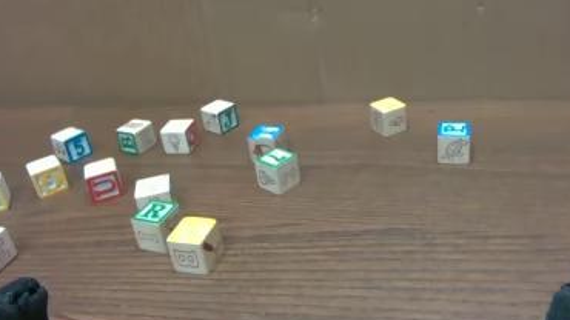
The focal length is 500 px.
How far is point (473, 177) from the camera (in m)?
0.457
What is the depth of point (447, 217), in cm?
40.8
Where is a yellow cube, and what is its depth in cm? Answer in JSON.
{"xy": [45, 170], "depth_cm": 50.7}
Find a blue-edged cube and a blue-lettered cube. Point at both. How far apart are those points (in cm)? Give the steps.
Blue-edged cube: pixel (268, 136), depth ≈ 51.2 cm
Blue-lettered cube: pixel (453, 131), depth ≈ 47.6 cm
Gap across the image ≈ 17.9 cm
Depth gap = 51.2 - 47.6 = 3.6 cm
Total distance = √(gap across the image² + depth gap²) = √(17.9² + 3.6²) = 18.3 cm
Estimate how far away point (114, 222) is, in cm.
45.9
